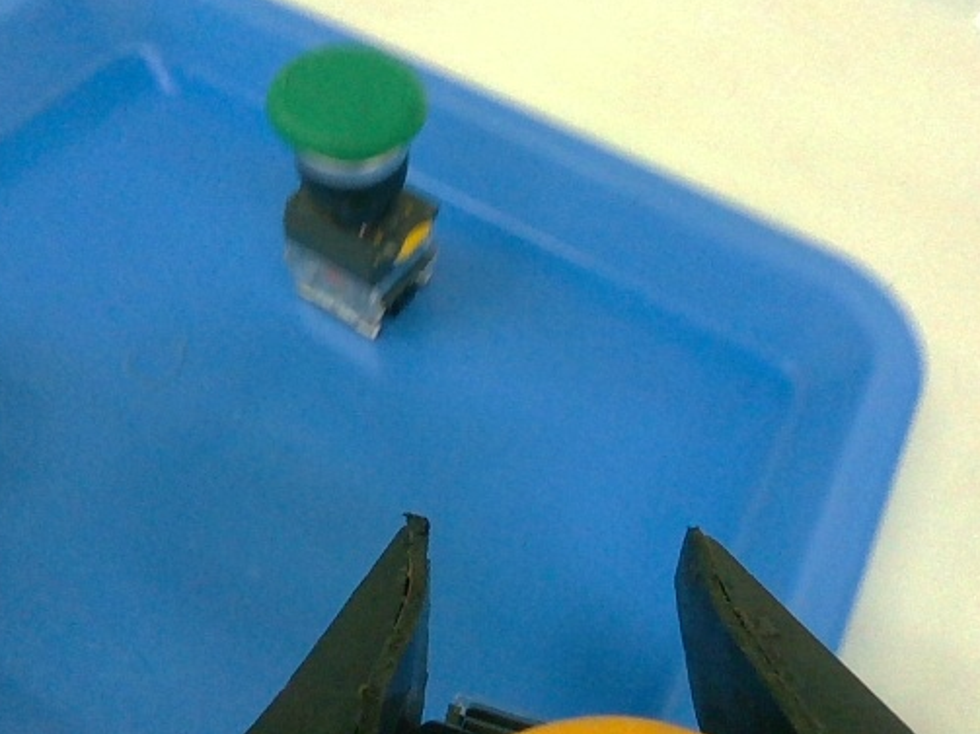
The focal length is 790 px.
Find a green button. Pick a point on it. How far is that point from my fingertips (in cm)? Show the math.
Where the fingertips would meet: at (550, 556), depth: about 10.1 cm
Green button: at (345, 100), depth: about 18.5 cm
Forward = object depth - fingertip depth = 18.5 - 10.1 = 8.4 cm
Right of the fingertips: about -4.1 cm
Down from the fingertips: about -8.9 cm
Straight-line distance = sqrt(forward^2 + right^2 + down^2) = sqrt(8.4^2 + (-4.1)^2 + (-8.9)^2) = 12.9 cm
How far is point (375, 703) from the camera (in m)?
0.07
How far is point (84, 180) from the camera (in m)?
0.27
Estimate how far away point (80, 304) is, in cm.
23.8
